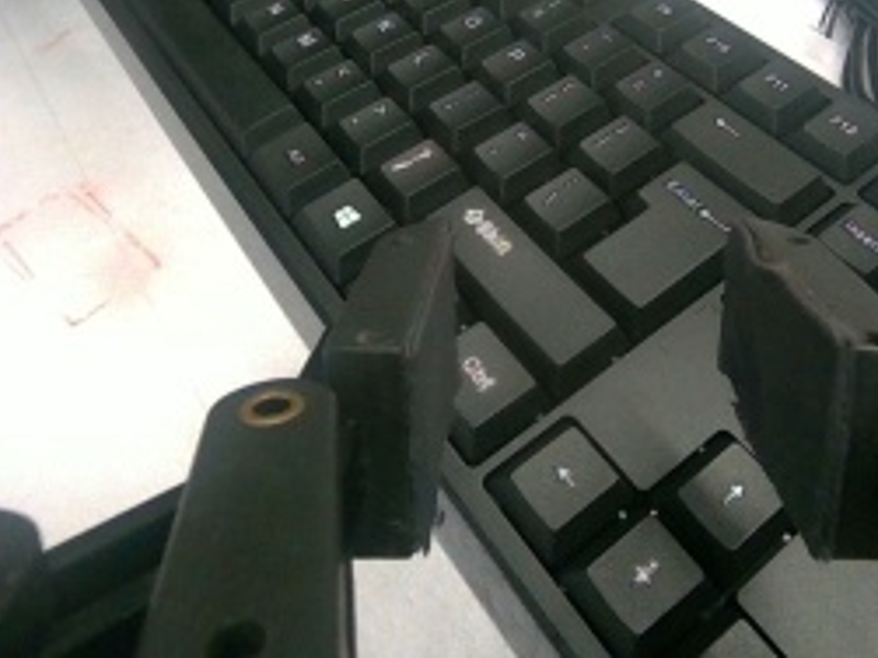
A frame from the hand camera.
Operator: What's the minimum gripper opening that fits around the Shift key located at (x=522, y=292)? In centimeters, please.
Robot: I'd put it at 1.8 centimetres.
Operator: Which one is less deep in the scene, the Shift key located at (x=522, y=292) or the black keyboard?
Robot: Should be the Shift key.
